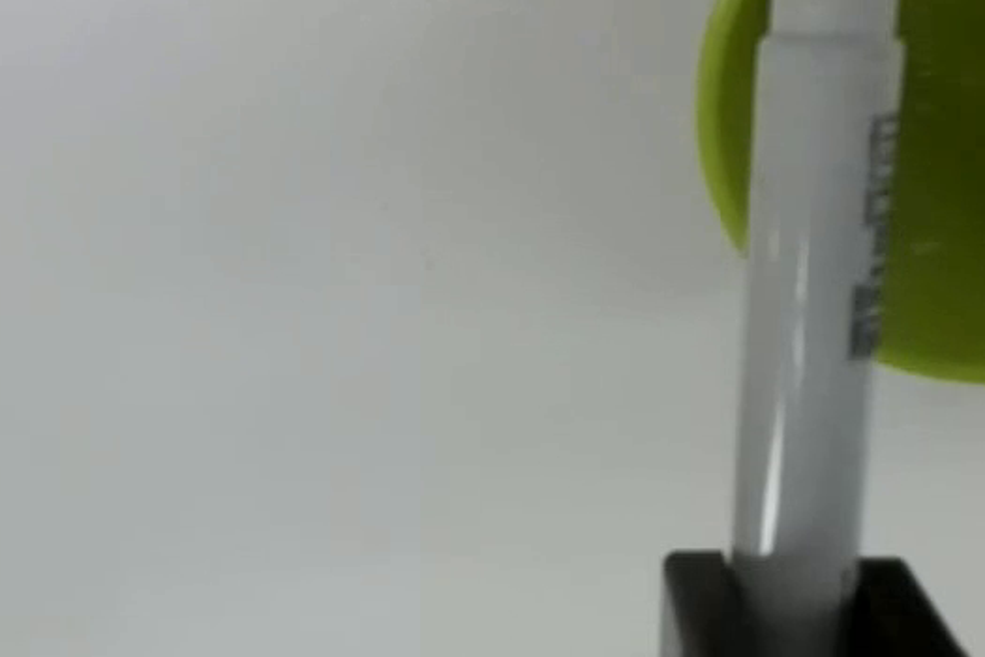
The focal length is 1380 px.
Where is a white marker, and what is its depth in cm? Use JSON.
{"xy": [828, 55], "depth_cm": 14.5}
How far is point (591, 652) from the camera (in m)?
0.435
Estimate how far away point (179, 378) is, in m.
0.401
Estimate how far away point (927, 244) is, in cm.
23.7
